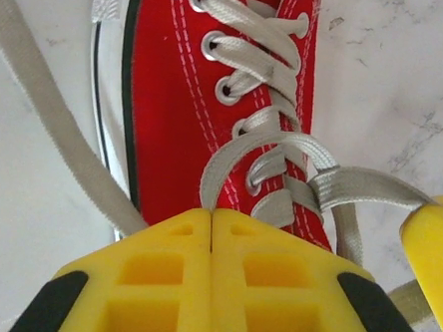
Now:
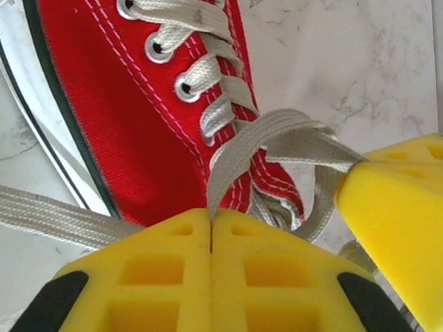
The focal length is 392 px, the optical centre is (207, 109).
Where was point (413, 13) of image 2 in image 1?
out of view
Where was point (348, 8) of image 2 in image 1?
[442, 18]
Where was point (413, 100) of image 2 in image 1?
out of view
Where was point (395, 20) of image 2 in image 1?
out of view
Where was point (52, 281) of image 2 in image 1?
on the gripper
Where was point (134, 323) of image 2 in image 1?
on the gripper
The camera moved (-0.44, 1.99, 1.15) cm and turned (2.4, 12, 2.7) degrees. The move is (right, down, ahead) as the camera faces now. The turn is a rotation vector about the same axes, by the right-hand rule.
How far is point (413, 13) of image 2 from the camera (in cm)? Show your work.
Match in image 1: out of view, so can't triangulate
Depth ~ 46.1 cm
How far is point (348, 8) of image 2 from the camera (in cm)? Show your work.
Match in image 1: (442, 18)
Lens distortion: small
With the camera's turn undone = (442, 18) rotated by (-2.4, -12, -2.7) degrees = (337, 35)
Shift in y = 35 - 8 = 27 px
Pixels from centre = 35 - 109 = -74 px
Depth = (focal length * move down - pixels from centre * move ahead) / shift = (392 * 1.99 - (-74) * 1.15) / 27 = (780.08 - (-85.1)) / 27 = 865.18 / 27 = 32.0 cm
